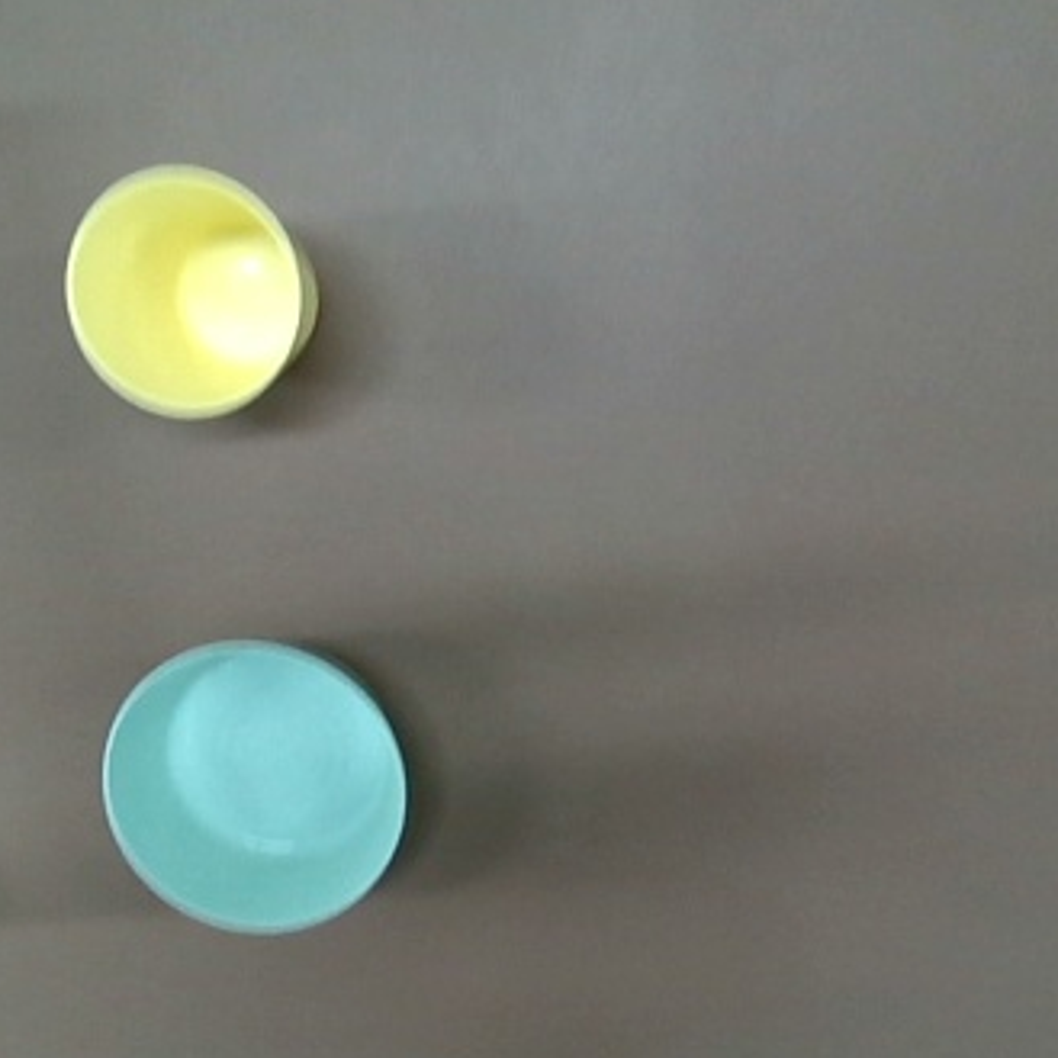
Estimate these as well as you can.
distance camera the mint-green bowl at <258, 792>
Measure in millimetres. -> 543 mm
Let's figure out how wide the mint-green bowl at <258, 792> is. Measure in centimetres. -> 12.3 cm
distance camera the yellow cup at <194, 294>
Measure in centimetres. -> 48.4 cm
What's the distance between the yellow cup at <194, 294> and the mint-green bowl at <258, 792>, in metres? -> 0.210 m
